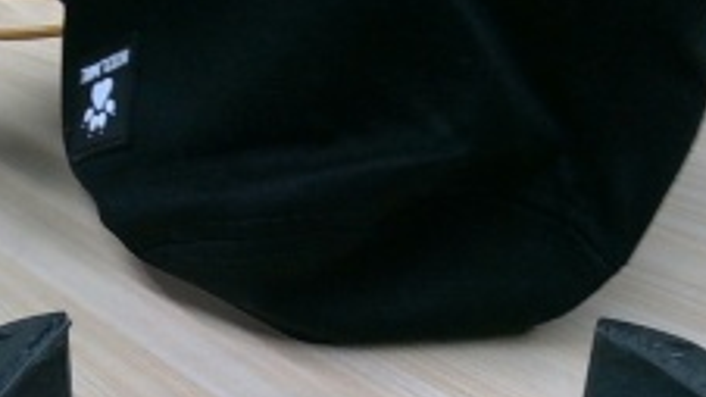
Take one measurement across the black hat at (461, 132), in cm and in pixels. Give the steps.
Real span ≈ 16.0 cm
Edge pixels: (67, 132), (695, 132)
Span in pixels = 695 - 67 = 628 px
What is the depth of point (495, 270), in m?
0.173
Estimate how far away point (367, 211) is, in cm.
16.2
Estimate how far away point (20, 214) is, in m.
0.248
